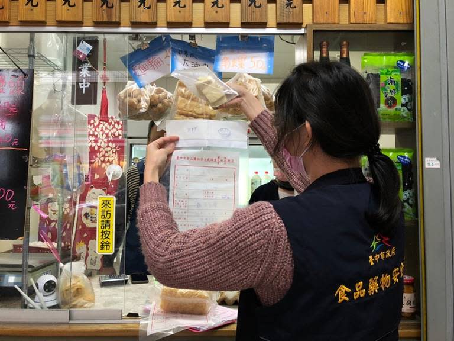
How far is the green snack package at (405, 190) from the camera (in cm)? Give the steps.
Edge pixels: (406, 148), (406, 220)
Real span: about 31.2 cm
Span in the image = 220 - 148 = 72 px
Focal length: about 400 px
Distance from the camera = focal length * real span / span in the image = 400 * 31.2 / 72 = 173.3 cm
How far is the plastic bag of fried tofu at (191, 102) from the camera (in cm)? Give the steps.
Edge pixels: (170, 113), (217, 113)
Real span: about 17.2 cm
Span in the image = 217 - 170 = 47 px
Distance from the camera = focal length * real span / span in the image = 400 * 17.2 / 47 = 146.4 cm
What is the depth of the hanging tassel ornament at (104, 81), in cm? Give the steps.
Edge pixels: (104, 38), (104, 121)
Real span: about 34.7 cm
Span in the image = 121 - 38 = 83 px
Distance from the camera = focal length * real span / span in the image = 400 * 34.7 / 83 = 167.2 cm
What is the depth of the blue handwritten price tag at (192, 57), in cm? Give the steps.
Edge pixels: (171, 54), (215, 54)
Real span: about 19.1 cm
Span in the image = 215 - 171 = 44 px
Distance from the camera = focal length * real span / span in the image = 400 * 19.1 / 44 = 173.6 cm
